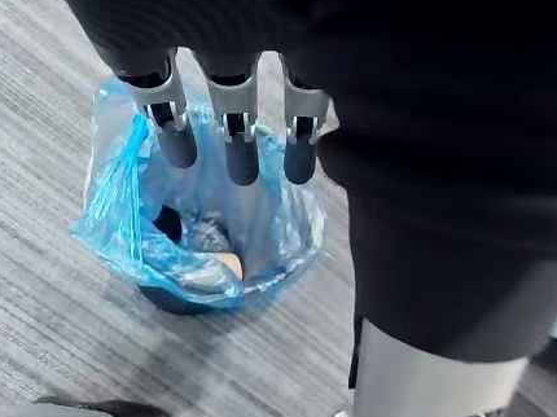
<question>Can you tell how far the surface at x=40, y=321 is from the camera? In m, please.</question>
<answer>0.572 metres</answer>
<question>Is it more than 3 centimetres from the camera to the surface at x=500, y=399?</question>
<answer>yes</answer>
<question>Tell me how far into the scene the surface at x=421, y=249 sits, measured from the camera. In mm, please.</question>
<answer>61 millimetres</answer>
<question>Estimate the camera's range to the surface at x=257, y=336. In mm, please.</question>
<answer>662 millimetres</answer>
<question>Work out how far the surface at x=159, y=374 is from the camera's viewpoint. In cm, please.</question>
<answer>59.3 centimetres</answer>
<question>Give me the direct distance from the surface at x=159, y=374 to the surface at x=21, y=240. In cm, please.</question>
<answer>27.7 centimetres</answer>
